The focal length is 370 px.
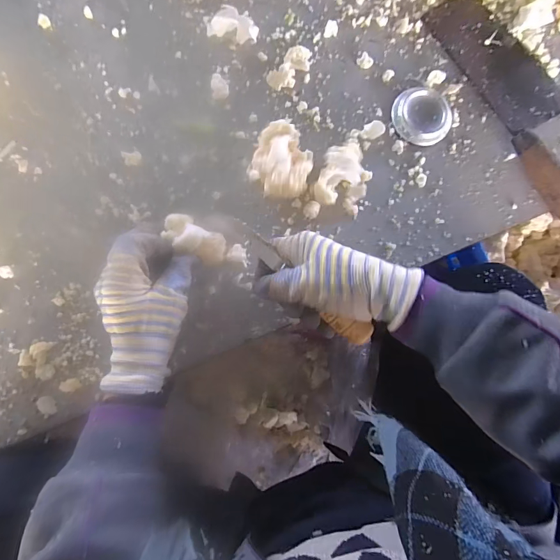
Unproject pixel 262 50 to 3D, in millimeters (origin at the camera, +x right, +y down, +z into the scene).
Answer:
(-19, -239, 390)

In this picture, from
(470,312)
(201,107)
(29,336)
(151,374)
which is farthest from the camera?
(201,107)

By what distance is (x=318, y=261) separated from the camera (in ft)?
0.966

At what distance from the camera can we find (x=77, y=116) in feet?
1.191

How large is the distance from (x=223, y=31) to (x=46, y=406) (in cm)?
40.5

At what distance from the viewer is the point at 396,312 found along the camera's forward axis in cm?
28.3

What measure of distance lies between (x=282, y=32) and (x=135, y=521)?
1.506ft

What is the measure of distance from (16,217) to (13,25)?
0.194m

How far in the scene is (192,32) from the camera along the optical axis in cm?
38.5

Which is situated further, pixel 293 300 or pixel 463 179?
pixel 463 179

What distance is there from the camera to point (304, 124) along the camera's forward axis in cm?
38.8

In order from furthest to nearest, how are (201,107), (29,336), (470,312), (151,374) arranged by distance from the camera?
(201,107) → (29,336) → (151,374) → (470,312)

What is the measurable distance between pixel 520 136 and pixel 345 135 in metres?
0.176

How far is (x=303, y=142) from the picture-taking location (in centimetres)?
38.5

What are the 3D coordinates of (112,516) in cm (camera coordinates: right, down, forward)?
(-11.0, 15.5, 24.3)

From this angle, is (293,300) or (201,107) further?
(201,107)

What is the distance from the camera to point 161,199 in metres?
0.364

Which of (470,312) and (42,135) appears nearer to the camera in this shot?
(470,312)

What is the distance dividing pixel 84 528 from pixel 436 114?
46.6 centimetres

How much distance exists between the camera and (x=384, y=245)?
384 millimetres

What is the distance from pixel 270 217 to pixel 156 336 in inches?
6.31

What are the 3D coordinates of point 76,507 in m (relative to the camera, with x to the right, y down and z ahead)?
(-0.131, 0.146, 0.237)

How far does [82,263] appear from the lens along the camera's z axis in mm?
348
